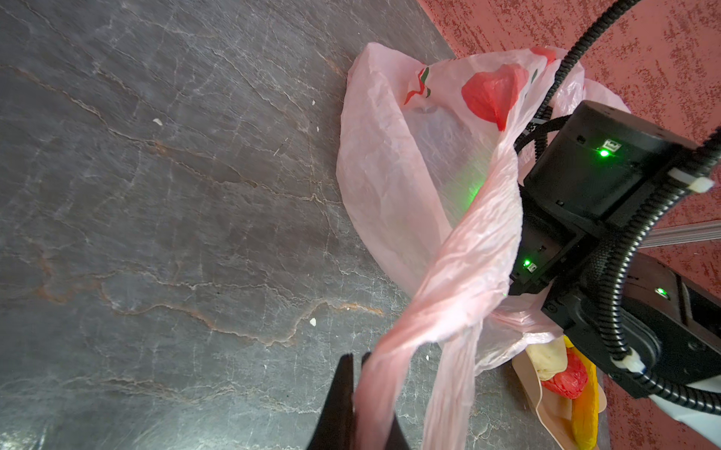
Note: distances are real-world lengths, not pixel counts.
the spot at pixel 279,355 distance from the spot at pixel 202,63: 23.8 cm
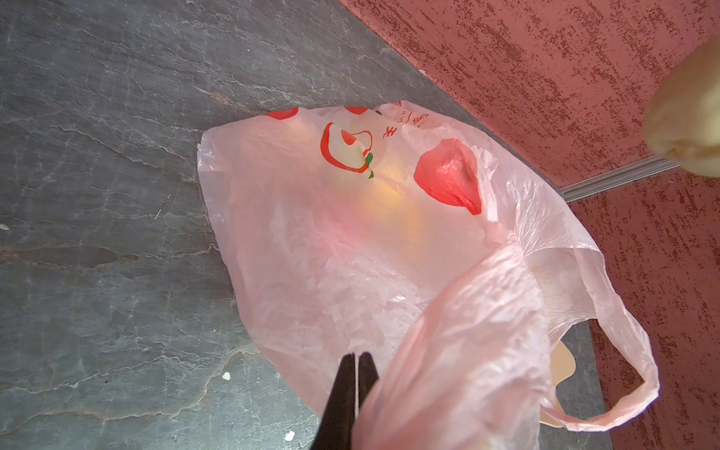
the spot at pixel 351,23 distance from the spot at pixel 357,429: 55.1 cm
